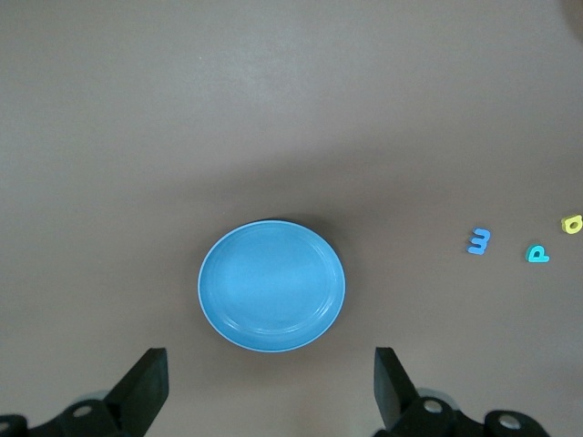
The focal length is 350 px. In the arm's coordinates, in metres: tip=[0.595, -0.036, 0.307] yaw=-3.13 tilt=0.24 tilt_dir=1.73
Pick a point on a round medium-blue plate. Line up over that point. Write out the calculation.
Round medium-blue plate: at (272, 286)
Where the gripper would land: (276, 193)
Offset right in the image ≈ -0.011 m
Offset up in the image ≈ -0.130 m
Image right, in the arm's axes = (cos(yaw), sin(yaw)) = (cos(-3.13), sin(-3.13)) = (-1.000, -0.012)
Image up, in the arm's axes = (-sin(yaw), cos(yaw)) = (0.012, -1.000)
Move = offset right * image right + offset up * image up = -0.011 * (-1.000, -0.012) + (-0.130) * (0.012, -1.000) = (0.009, 0.130) m
Target = tip + move = (0.595, -0.036) + (0.009, 0.130) = (0.604, 0.094) m
Length of the move = sqrt(0.009^2 + 0.130^2) = 0.130 m
Lined up to begin with (within 0.02 m)? 0.130 >= 0.02, so no
